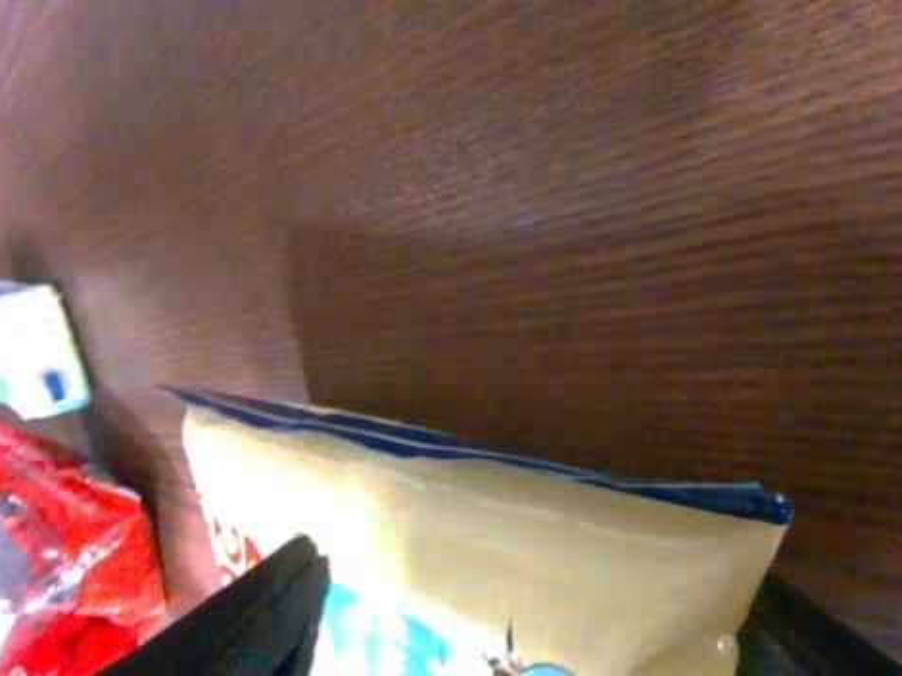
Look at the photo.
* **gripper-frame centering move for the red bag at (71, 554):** left by 17.6 cm, down by 10.7 cm
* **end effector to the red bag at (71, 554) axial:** 11.6 cm
